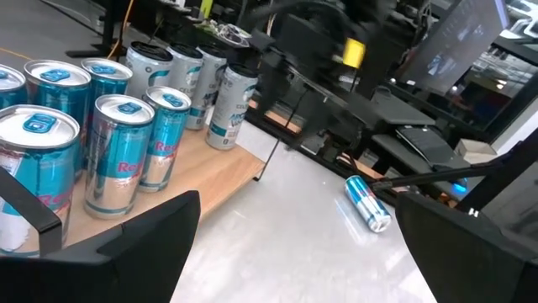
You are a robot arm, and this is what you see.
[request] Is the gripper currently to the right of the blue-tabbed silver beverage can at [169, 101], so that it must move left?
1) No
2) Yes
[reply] 2
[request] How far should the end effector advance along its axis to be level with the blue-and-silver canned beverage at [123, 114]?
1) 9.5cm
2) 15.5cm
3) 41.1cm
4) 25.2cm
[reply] 2
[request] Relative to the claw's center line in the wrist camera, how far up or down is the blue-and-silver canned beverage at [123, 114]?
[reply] 0.4cm up.
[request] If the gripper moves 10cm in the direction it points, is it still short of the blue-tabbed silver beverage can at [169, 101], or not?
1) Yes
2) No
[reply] 1
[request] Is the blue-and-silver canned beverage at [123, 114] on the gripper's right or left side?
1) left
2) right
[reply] 1
